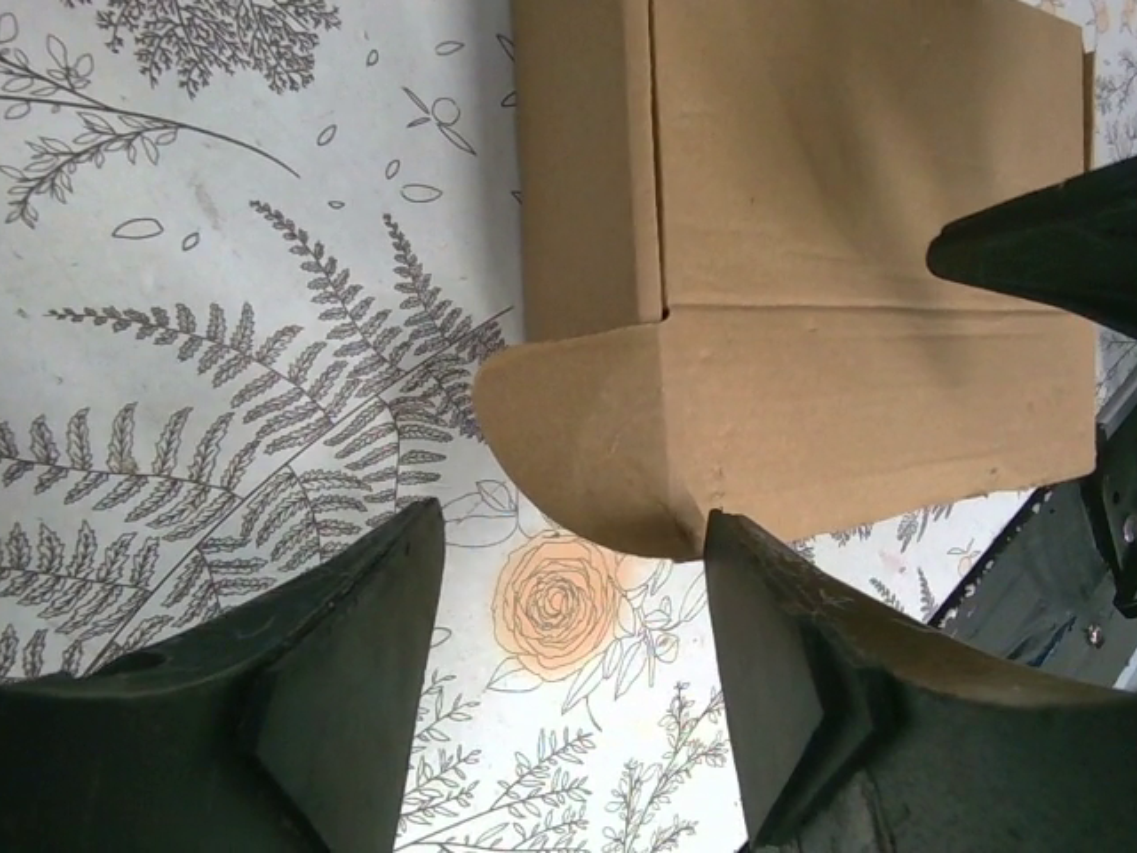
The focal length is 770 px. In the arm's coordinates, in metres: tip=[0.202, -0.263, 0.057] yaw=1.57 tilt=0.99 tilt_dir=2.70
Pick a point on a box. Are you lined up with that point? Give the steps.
Box: pixel (755, 374)
Spot straight below the gripper: (573, 530)
Gap right in the picture ≈ 0.039 m
Gap up in the picture ≈ 0.031 m
Picture right, in the arm's axes = (cos(yaw), sin(yaw)) = (cos(1.57), sin(1.57)) = (0.001, 1.000)
Picture up, in the arm's axes = (-sin(yaw), cos(yaw)) = (-1.000, 0.001)
Move = gap right * picture right + gap up * picture up = 0.039 * (0.001, 1.000) + 0.031 * (-1.000, 0.001) = (-0.031, 0.039) m
Target = tip + move = (0.202, -0.263) + (-0.031, 0.039) = (0.171, -0.224) m
Length of the move = sqrt((-0.031)^2 + 0.039^2) = 0.050 m
Lined up (within 0.02 m)? 0.050 >= 0.02, so no
